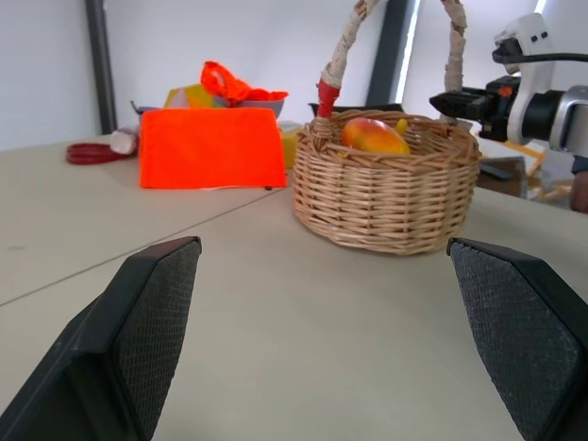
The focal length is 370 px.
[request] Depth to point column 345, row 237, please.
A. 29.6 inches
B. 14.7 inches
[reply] B
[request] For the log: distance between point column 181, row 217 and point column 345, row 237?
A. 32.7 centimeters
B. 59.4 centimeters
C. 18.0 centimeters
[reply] C
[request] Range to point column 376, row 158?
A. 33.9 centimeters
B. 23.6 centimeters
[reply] A
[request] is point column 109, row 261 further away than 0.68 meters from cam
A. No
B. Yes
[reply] A
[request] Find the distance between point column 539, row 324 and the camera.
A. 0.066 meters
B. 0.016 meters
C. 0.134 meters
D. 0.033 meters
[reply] A
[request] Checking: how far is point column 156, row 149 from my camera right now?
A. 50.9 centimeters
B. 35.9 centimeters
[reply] A
